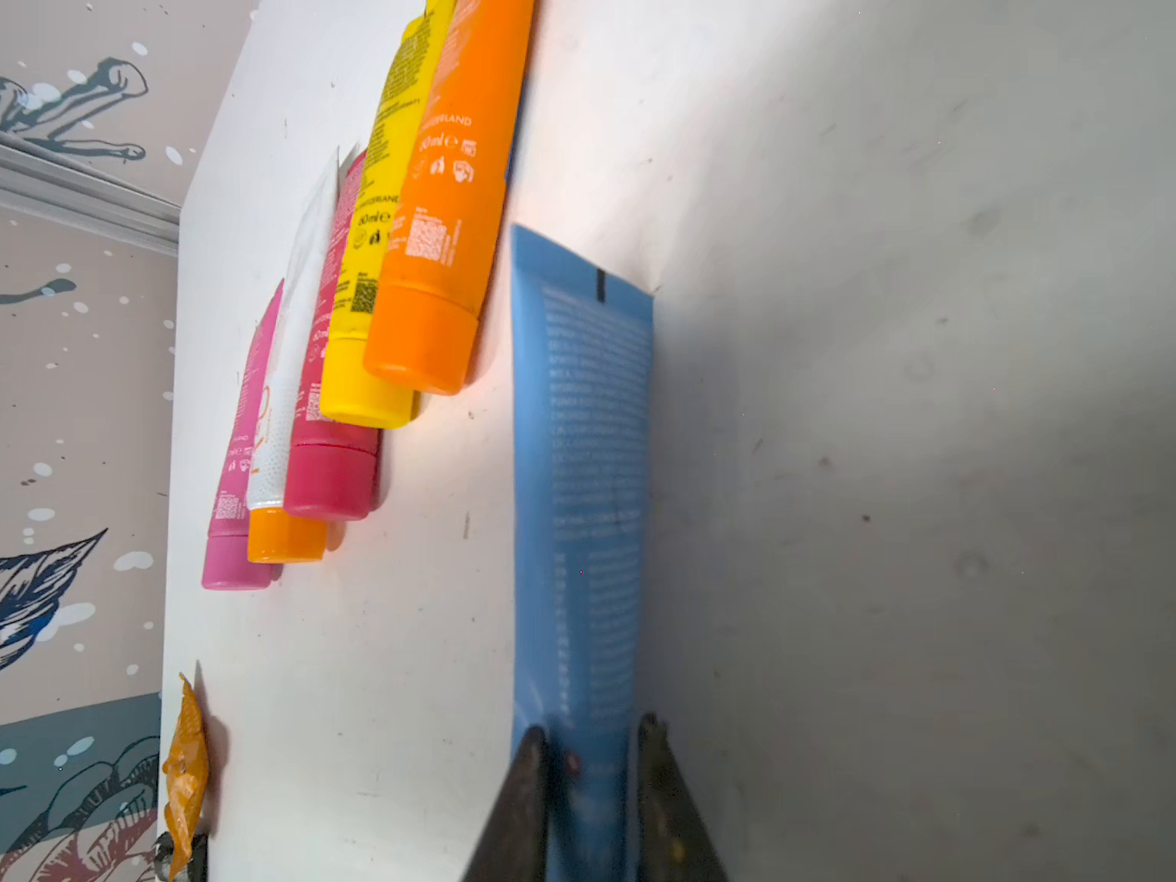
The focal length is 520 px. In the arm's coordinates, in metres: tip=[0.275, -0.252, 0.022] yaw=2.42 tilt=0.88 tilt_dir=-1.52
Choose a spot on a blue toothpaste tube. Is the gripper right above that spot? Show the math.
Blue toothpaste tube: pixel (571, 626)
Where the gripper would land: (587, 745)
Gap right in the image ~ 0.004 m
Gap up in the image ~ 0.022 m
Image right, in the arm's axes = (cos(yaw), sin(yaw)) = (cos(2.42), sin(2.42)) = (-0.751, 0.661)
Image up, in the arm's axes = (-sin(yaw), cos(yaw)) = (-0.661, -0.751)
Move = gap right * image right + gap up * image up = 0.004 * (-0.751, 0.661) + 0.022 * (-0.661, -0.751) = (-0.018, -0.014) m
Goal = tip + move = (0.275, -0.252) + (-0.018, -0.014) = (0.257, -0.266) m
Length of the move = sqrt((-0.018)**2 + (-0.014)**2) = 0.023 m
Lined up (within 0.02 m)? 0.023 >= 0.02, so no
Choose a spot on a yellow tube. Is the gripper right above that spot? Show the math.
Yellow tube: pixel (356, 398)
Where the gripper would land: (587, 745)
Gap right in the image ~ -0.092 m
Gap up in the image ~ 0.074 m
Image right, in the arm's axes = (cos(yaw), sin(yaw)) = (cos(2.42), sin(2.42)) = (-0.751, 0.661)
Image up, in the arm's axes = (-sin(yaw), cos(yaw)) = (-0.661, -0.751)
Move = gap right * image right + gap up * image up = -0.092 * (-0.751, 0.661) + 0.074 * (-0.661, -0.751) = (0.020, -0.116) m
Goal = tip + move = (0.275, -0.252) + (0.020, -0.116) = (0.295, -0.368) m
Length of the move = sqrt(0.020**2 + (-0.116)**2) = 0.118 m
Lined up (within 0.02 m)? 0.118 >= 0.02, so no
